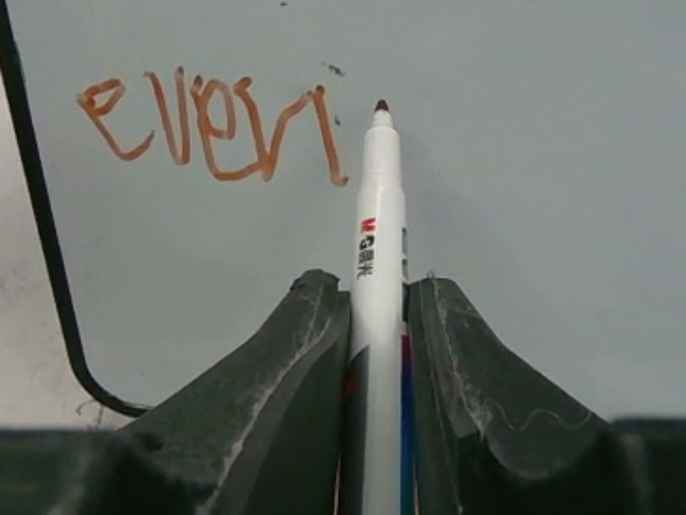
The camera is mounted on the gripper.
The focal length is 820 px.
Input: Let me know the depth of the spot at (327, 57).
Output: around 7.7 inches
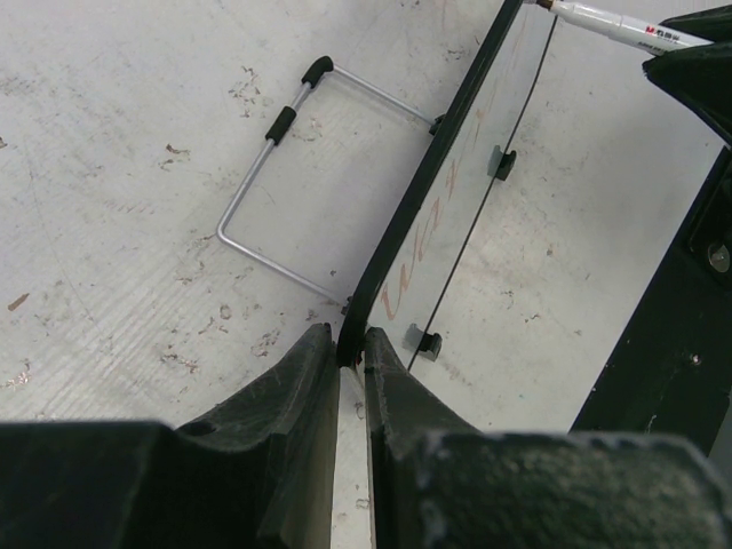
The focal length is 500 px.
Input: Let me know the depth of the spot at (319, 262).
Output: around 13.3 inches
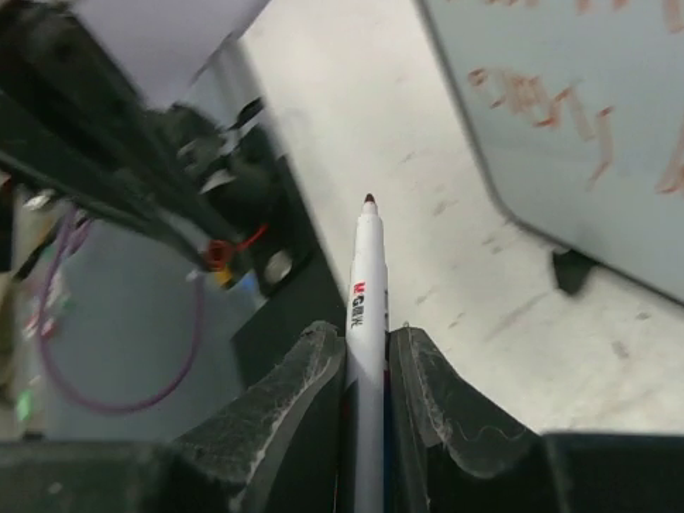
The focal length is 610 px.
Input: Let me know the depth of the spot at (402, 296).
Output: around 18.0 inches
